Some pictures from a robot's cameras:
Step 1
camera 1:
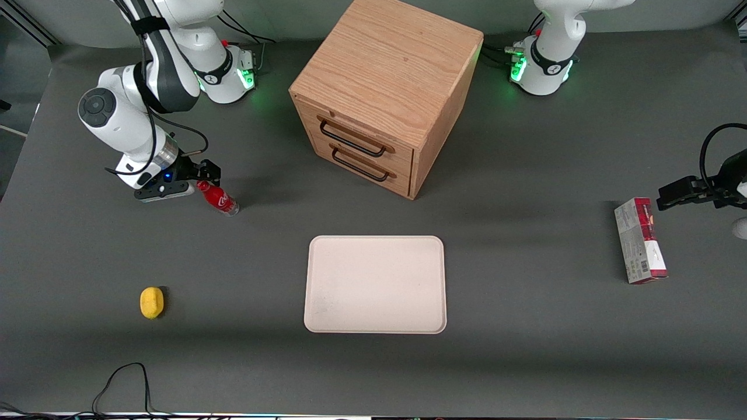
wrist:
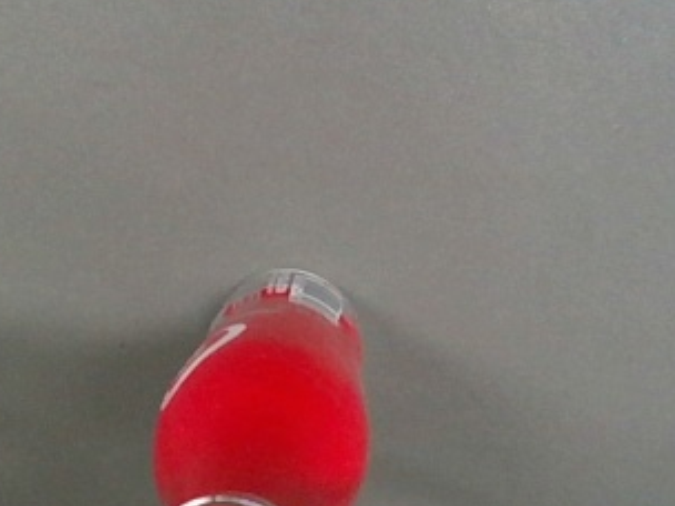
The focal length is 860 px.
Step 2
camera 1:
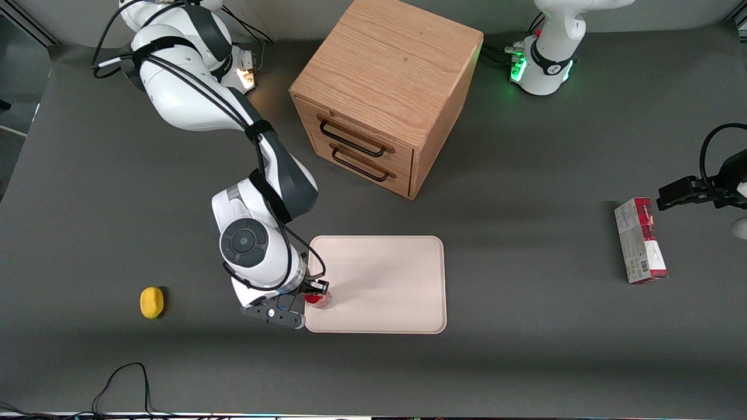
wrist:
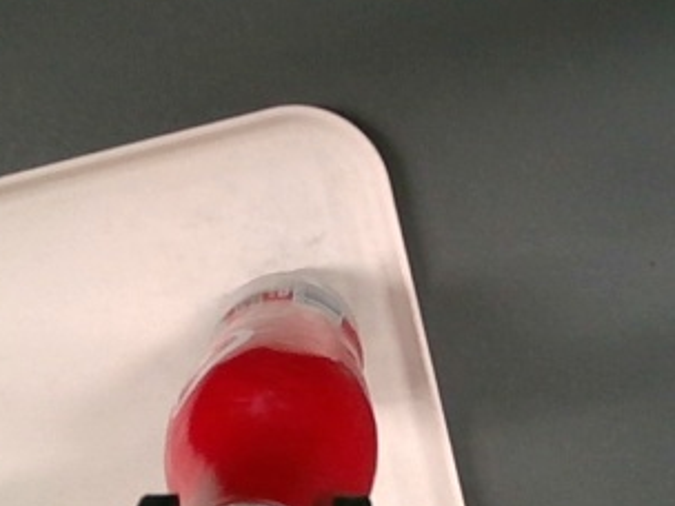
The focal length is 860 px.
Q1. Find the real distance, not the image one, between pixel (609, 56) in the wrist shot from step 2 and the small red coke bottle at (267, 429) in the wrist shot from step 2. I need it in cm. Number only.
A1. 21

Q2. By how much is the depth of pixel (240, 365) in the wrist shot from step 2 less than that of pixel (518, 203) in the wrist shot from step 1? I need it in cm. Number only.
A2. 11

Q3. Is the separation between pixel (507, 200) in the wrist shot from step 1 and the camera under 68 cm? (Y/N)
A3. Y.

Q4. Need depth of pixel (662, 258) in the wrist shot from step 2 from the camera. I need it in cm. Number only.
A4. 32

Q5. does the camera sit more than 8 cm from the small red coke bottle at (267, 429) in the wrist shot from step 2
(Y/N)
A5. Y.

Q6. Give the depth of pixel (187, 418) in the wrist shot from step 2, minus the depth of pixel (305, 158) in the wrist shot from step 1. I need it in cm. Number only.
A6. -12

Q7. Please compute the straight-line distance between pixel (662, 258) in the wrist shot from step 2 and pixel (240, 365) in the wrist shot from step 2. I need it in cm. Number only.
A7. 19

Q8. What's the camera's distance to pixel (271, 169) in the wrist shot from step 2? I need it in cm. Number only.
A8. 31

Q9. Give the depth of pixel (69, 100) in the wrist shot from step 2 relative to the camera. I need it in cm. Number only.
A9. 31

